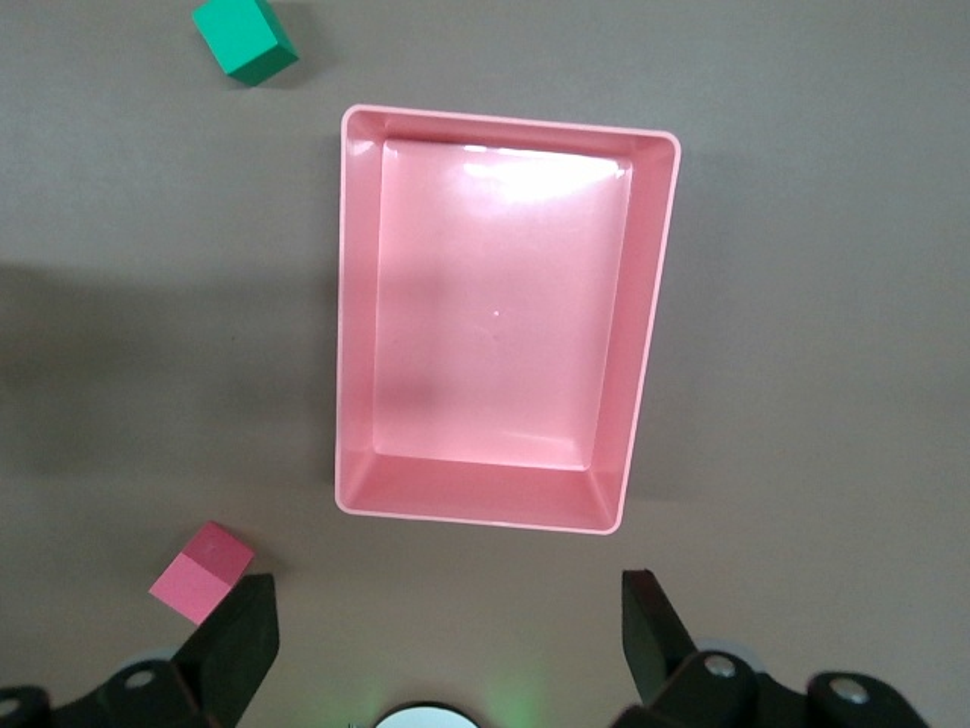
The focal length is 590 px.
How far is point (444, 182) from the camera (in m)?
0.521
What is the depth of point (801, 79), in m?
0.494
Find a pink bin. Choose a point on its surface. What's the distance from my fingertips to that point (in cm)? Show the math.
Where the fingertips would meet: pixel (450, 579), depth ≈ 16.4 cm
Pink bin: pixel (500, 501), depth ≈ 53.2 cm
Ahead = object depth - fingertip depth = 53.2 - 16.4 = 36.8 cm
Right of the fingertips ≈ 2.2 cm
Down from the fingertips ≈ 6.3 cm
Straight-line distance = √(ahead² + right² + down²) = √(36.8² + 2.2² + 6.3²) = 37.4 cm
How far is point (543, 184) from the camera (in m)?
0.520
